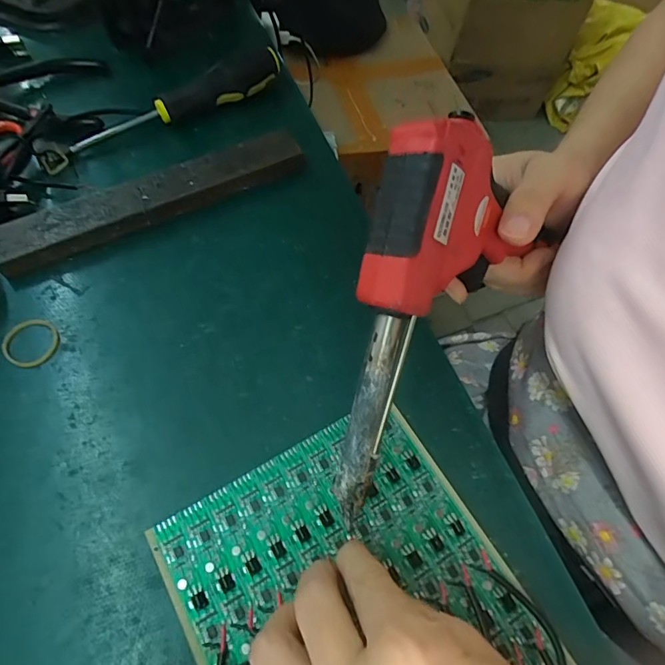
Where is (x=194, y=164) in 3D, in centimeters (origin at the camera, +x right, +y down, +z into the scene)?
(-9.5, -11.6, 32.4)

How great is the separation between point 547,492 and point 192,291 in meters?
0.255

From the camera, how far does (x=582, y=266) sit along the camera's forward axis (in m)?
0.220

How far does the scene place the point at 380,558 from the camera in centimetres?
22.8

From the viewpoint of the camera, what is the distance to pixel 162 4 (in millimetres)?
384

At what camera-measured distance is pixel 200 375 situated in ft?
0.887

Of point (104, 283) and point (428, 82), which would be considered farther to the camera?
point (428, 82)

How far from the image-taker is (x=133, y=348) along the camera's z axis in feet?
0.902

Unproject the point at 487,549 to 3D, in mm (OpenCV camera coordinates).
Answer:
(77, 107, 231)

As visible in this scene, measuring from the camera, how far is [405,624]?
14.5 cm

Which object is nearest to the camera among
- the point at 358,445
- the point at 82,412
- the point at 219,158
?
the point at 358,445

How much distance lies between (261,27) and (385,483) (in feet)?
1.686

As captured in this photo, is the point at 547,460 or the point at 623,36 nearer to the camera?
the point at 547,460

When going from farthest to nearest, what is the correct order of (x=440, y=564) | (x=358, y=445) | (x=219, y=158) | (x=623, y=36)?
(x=623, y=36), (x=219, y=158), (x=440, y=564), (x=358, y=445)

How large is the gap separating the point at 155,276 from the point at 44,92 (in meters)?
0.226

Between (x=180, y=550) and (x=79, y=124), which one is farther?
(x=79, y=124)

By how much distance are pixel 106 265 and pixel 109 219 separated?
0.029 meters

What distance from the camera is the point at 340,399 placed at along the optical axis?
0.265 m

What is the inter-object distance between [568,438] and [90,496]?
0.882ft

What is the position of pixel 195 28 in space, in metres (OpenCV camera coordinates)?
(-0.129, -0.287, 0.441)

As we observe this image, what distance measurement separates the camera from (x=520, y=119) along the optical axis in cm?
145.0

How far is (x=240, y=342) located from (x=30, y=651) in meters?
0.171

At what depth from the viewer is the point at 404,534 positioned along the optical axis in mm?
233
